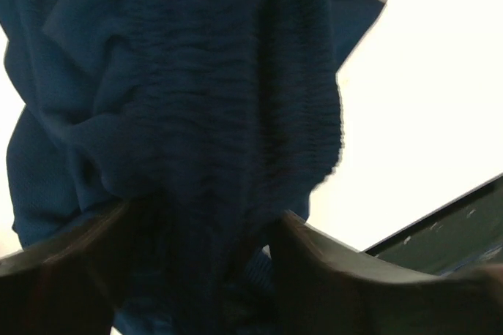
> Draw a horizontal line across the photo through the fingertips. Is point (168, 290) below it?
yes
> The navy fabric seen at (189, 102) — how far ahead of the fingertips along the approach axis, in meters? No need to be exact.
0.02
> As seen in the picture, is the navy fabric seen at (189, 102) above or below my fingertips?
above
